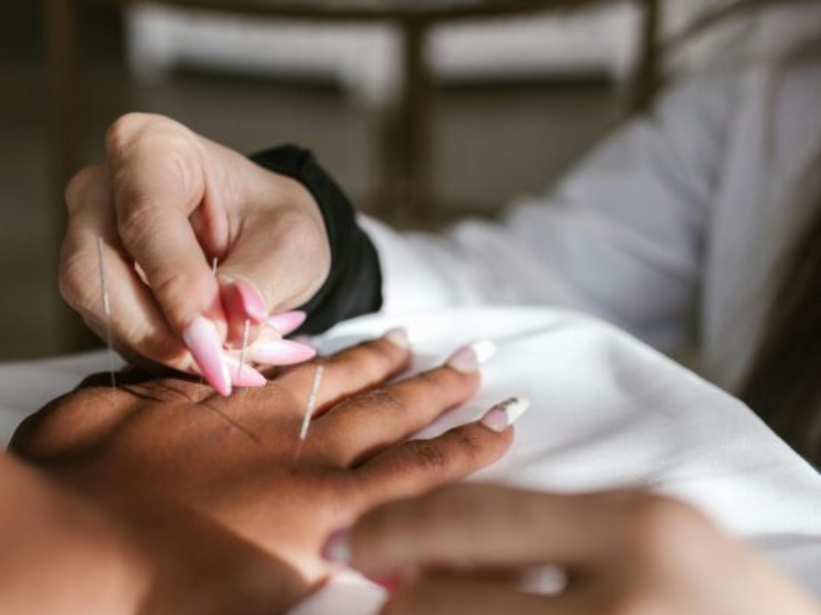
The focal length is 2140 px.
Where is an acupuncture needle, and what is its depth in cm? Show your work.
Location: (106, 314)
Opposite edges: (97, 234), (115, 393)
Span in the image = sqrt((115 - 97)**2 + (393 - 234)**2) = 160 px
True span ~ 6.5 cm
Depth = focal length * true span / span in the image = 2140 * 6.5 / 160 = 86.9 cm
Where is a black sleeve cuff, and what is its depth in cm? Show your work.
Location: (344, 244)
Opposite edges: (299, 147), (358, 314)
Span in the image = sqrt((358 - 299)**2 + (314 - 147)**2) = 177 px
True span ~ 7.8 cm
Depth = focal length * true span / span in the image = 2140 * 7.8 / 177 = 94.3 cm
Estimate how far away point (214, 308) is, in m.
0.853
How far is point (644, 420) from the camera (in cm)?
81.9
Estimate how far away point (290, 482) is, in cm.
79.6
